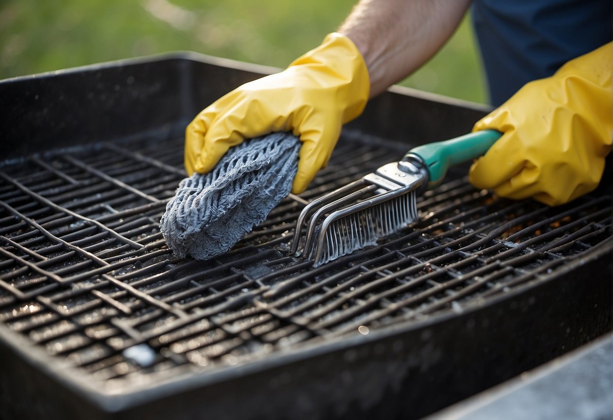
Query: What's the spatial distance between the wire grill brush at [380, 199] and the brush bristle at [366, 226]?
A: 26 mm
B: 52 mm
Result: A
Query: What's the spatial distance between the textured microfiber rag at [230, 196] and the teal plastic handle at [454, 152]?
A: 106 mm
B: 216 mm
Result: B
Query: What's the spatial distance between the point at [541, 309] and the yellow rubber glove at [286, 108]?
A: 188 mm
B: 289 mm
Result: B
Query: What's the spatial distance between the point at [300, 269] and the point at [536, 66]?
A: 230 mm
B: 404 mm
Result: B
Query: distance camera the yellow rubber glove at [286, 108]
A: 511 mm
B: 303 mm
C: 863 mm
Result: C
